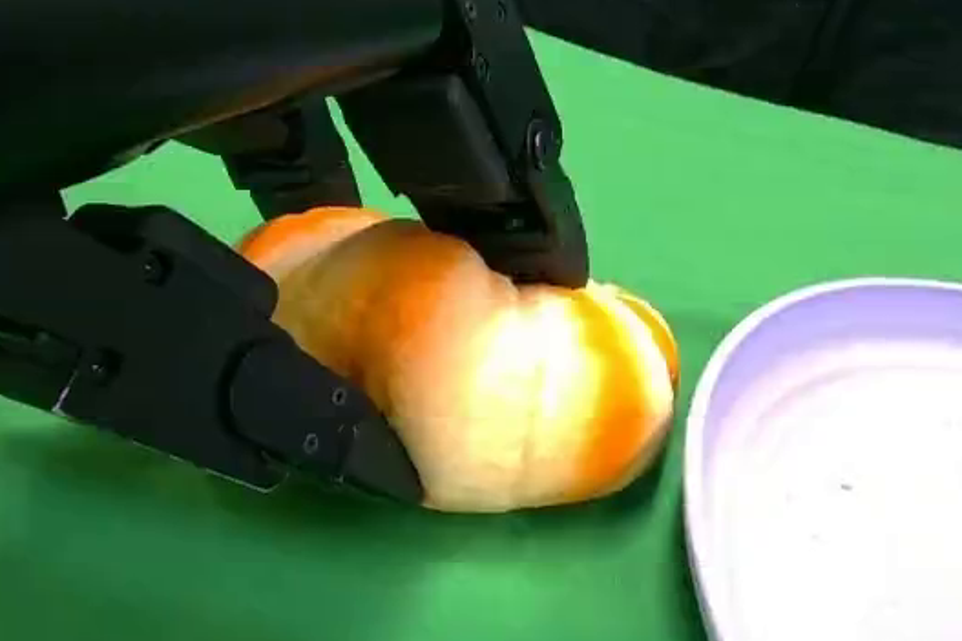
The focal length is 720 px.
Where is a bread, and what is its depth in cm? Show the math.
Pixel: (486, 371)
Edge pixels: (412, 462), (479, 256)
Apparent span = √((479 − 412)² + (462 − 256)²) = 217 px
Real span ≈ 3.8 cm
Distance = focal length × real span ÷ apparent span = 720 × 3.8 ÷ 217 = 12.6 cm
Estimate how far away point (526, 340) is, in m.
0.13
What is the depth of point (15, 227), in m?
0.07
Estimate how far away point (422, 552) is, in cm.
14.1
